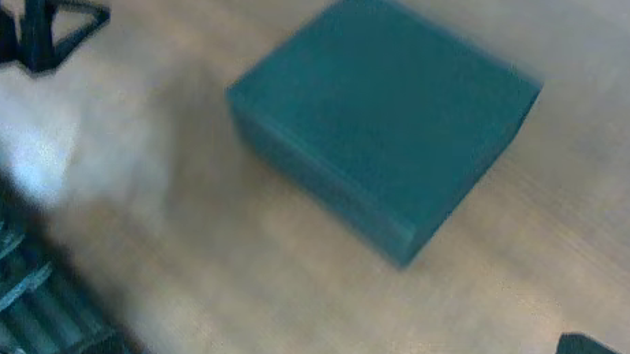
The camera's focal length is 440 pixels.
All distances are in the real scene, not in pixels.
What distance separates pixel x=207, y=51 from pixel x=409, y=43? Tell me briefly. It comes to 25.1 cm.
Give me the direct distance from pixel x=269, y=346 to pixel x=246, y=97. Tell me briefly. Around 20.8 cm, point to point.
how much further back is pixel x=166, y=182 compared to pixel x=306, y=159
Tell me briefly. It's 9.3 cm deeper.
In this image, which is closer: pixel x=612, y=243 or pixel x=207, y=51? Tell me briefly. Should be pixel x=612, y=243.
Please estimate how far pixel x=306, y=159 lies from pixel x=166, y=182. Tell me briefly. 17.0 cm
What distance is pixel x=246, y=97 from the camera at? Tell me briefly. It's about 38.1 cm away.
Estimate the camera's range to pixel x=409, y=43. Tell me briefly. 39.7 cm.
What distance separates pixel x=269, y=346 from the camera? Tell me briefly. Looks like 36.3 cm.
